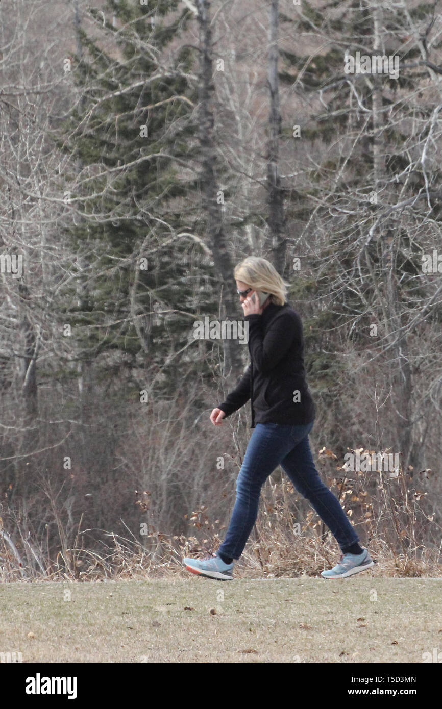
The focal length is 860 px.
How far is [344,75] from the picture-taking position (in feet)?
63.0

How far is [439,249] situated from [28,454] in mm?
12825

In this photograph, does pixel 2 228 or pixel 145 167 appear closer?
pixel 2 228

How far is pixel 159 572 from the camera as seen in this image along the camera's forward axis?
23.6ft

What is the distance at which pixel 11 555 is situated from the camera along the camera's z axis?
871 centimetres

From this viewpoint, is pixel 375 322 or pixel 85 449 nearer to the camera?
pixel 375 322

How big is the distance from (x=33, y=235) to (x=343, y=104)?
8325 mm

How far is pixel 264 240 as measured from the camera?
22.7 m

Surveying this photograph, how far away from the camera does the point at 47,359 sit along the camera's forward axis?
82.4 feet

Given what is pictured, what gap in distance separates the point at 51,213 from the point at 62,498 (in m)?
7.75

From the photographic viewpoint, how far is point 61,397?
1011 inches

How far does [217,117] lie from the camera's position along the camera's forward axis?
22297 mm

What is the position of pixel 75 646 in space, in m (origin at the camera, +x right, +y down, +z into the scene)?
(-0.69, 1.39, 4.12)

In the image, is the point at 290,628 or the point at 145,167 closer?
the point at 290,628

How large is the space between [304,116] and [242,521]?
56.2ft

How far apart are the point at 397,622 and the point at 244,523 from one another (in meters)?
1.00

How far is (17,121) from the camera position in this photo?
2247cm

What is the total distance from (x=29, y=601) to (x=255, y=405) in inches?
71.2

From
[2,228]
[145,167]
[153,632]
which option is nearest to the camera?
[153,632]

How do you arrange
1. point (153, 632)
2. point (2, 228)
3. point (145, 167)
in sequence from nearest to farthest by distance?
1. point (153, 632)
2. point (2, 228)
3. point (145, 167)

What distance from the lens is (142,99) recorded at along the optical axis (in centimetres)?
2280

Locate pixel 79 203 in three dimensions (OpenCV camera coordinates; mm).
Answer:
(-3634, -3884, 22219)

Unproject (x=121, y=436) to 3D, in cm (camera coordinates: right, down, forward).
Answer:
(-286, 237, 2483)
